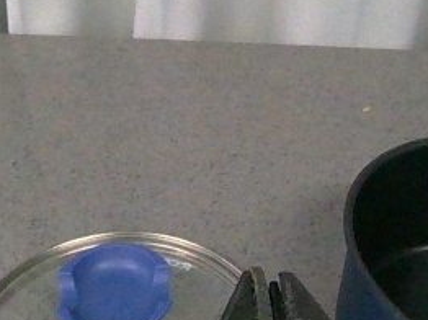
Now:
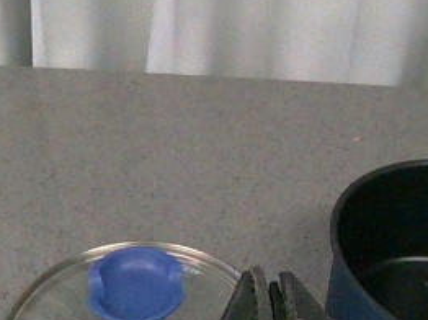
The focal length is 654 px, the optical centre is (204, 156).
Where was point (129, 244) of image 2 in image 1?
[110, 235]
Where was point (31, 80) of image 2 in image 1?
[6, 49]
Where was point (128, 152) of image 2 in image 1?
[112, 128]
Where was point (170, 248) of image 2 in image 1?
[157, 240]
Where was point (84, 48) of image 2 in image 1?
[64, 11]
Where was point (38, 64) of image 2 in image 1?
[14, 30]
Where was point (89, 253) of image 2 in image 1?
[63, 247]
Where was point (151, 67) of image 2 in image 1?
[138, 31]
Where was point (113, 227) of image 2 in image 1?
[94, 214]
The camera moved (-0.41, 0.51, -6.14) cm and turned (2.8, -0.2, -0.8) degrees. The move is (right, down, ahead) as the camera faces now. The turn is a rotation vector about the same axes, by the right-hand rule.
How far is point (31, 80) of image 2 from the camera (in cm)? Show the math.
Match in image 1: (6, 49)
Lens distortion: small
With the camera's turn undone = (6, 49) rotated by (-2.8, 0.2, 0.8) degrees = (11, 79)
Shift in x = 11 - 31 = -20 px
Pixels from centre = 11 - 204 = -193 px
Depth = (focal length * move right - pixels from centre * move ahead) / shift = (654 * (-0.41) - (-193) * (-6.14)) / (-20) = (-268.14 - 1185.02) / (-20) = -1453.16 / (-20) = 72.7 cm
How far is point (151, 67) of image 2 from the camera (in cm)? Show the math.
Match in image 1: (138, 31)
Lens distortion: small
With the camera's turn undone = (138, 31) rotated by (-2.8, 0.2, 0.8) degrees = (142, 63)
Shift in x = 142 - 151 = -9 px, too small to triangulate
Depth by eye ~ 72.7 cm
